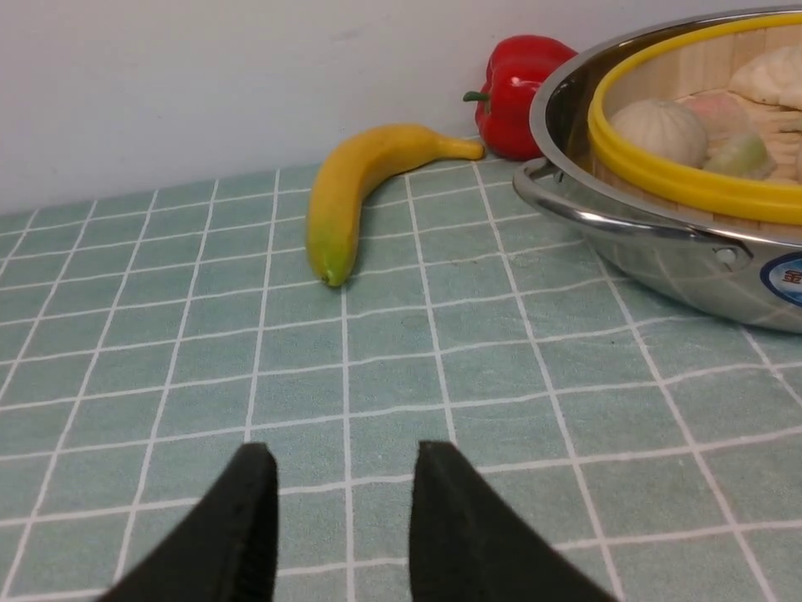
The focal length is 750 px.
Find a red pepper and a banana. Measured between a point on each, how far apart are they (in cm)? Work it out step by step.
Red pepper: at (527, 57), depth ≈ 48.1 cm
Banana: at (386, 151), depth ≈ 49.9 cm
Offset in the image plane ≈ 10.4 cm
Depth offset = 49.9 - 48.1 = 1.8 cm
Distance = sqrt(offset in the image plane^2 + depth offset^2) = sqrt(10.4^2 + 1.8^2) = 10.6 cm
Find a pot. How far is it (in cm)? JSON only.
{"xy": [761, 278], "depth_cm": 31.0}
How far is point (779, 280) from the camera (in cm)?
30.6
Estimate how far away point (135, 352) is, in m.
0.407
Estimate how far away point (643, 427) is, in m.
0.316
